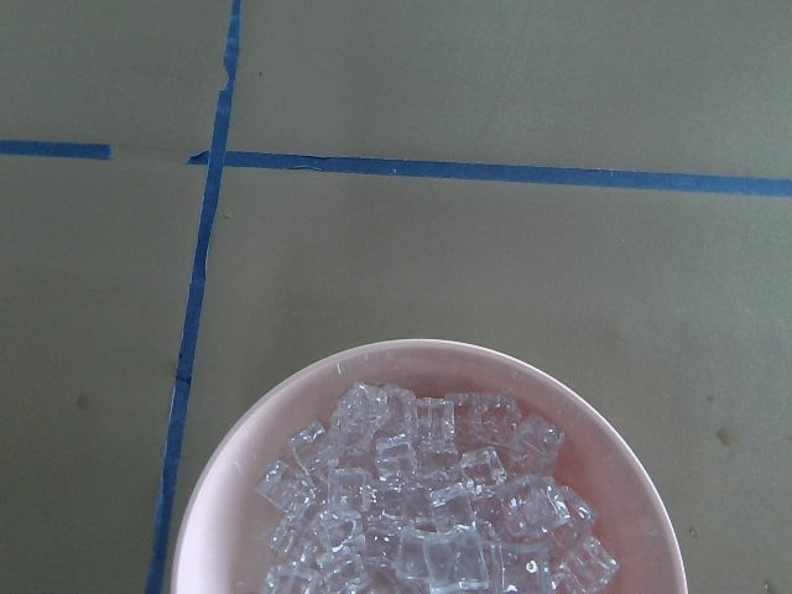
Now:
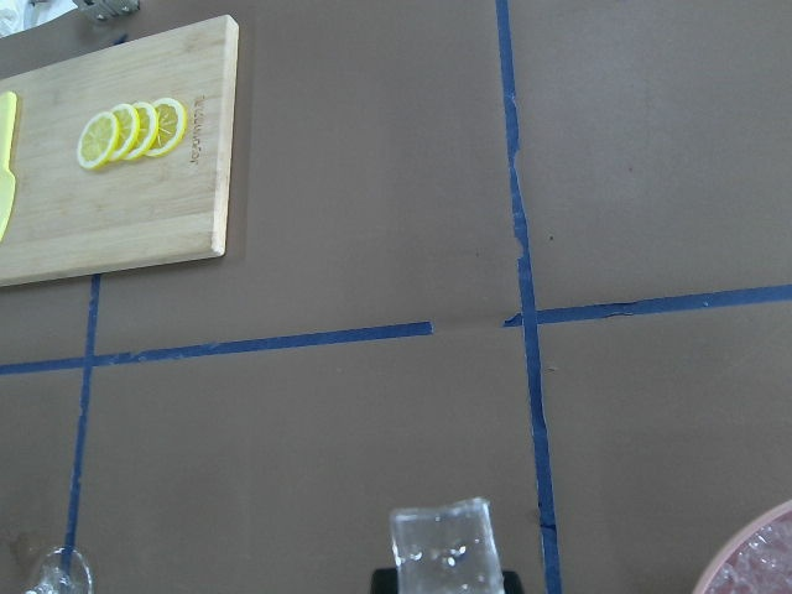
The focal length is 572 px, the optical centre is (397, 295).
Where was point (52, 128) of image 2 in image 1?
out of view
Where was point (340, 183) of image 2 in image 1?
out of view
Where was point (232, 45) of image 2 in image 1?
out of view
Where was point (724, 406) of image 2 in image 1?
[384, 278]
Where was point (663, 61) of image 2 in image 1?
out of view
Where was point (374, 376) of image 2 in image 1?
[34, 197]
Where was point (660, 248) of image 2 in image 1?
[366, 104]
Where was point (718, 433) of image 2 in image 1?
[371, 304]
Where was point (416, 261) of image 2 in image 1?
[109, 74]
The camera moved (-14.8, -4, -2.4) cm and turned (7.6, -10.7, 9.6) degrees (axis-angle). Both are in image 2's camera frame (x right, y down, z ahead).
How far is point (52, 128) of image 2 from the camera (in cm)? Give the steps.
Same point in image 1: out of view, so can't triangulate
Depth: about 59.1 cm
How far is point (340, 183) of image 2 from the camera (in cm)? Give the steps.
Same point in image 1: out of view, so can't triangulate
Depth: about 48.6 cm
